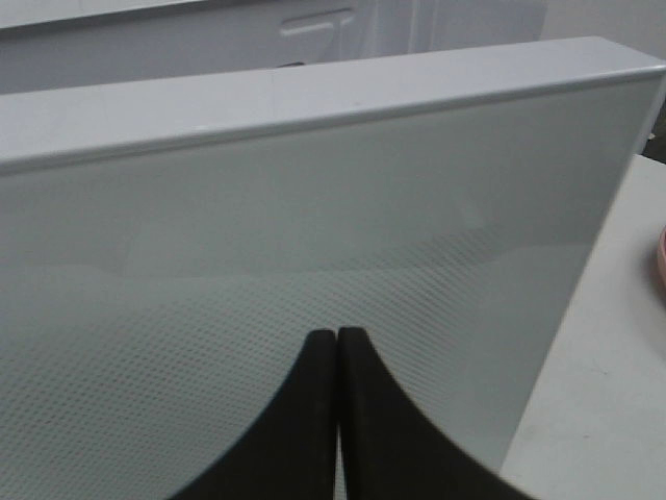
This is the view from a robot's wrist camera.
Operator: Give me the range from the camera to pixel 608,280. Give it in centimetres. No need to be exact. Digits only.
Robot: 47
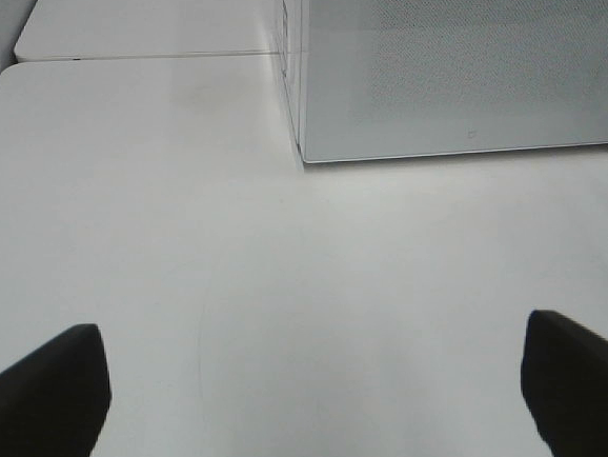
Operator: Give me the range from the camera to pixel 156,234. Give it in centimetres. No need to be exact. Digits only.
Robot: 39
